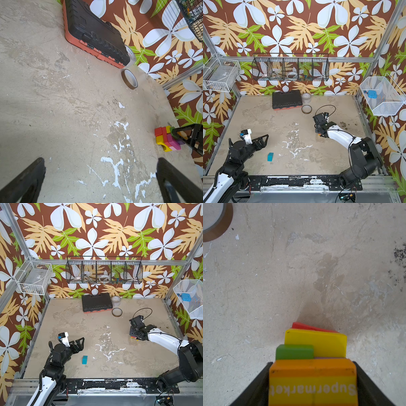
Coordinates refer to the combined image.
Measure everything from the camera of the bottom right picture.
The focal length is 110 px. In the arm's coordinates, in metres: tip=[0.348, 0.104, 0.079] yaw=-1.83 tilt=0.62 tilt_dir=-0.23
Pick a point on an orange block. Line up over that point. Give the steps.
Orange block: pixel (312, 378)
Where the gripper would land: (310, 369)
Gap right in the image ~ 0.002 m
Gap up in the image ~ 0.001 m
Image right, in the arm's axes = (cos(yaw), sin(yaw)) = (cos(-1.83), sin(-1.83)) = (-0.256, -0.967)
Image up, in the arm's axes = (-sin(yaw), cos(yaw)) = (0.967, -0.256)
Move = gap right * image right + gap up * image up = 0.002 * (-0.256, -0.967) + 0.001 * (0.967, -0.256) = (0.000, -0.002) m
Target = tip + move = (0.348, 0.104) + (0.000, -0.002) = (0.348, 0.102) m
Length of the move = sqrt(0.000**2 + (-0.002)**2) = 0.002 m
Lined up to begin with (within 0.02 m)? 0.002 < 0.02, so yes
